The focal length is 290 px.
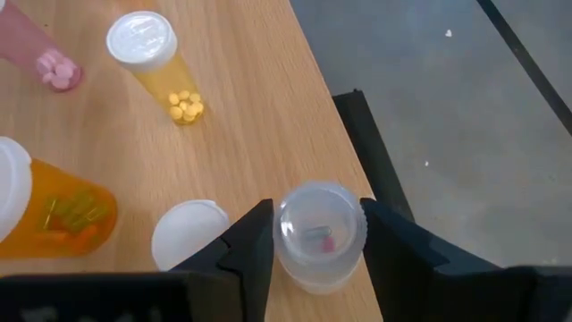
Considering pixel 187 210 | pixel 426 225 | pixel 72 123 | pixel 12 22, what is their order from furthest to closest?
pixel 426 225
pixel 72 123
pixel 12 22
pixel 187 210

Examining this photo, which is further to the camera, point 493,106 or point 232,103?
point 493,106

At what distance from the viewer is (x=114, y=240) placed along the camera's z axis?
0.492 feet

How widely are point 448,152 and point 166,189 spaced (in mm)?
1322

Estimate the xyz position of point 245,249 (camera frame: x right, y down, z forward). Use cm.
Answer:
(-1.1, 2.1, 6.8)

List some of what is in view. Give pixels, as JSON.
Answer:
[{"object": "small clear capped bottle", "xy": [319, 234]}]

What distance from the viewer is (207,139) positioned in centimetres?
16.7

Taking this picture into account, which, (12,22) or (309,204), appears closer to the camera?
(309,204)

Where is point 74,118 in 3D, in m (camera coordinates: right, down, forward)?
(-0.128, -0.025, 0.170)

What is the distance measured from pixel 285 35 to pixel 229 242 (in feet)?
0.518

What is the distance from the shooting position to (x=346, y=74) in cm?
136.0

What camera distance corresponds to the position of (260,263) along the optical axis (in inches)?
3.06

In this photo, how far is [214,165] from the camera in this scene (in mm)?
163

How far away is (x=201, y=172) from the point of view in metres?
0.162

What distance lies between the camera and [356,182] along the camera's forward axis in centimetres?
16.2

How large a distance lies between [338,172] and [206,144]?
0.251 feet

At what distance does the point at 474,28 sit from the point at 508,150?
655mm

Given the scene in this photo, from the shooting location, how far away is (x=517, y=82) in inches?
53.54
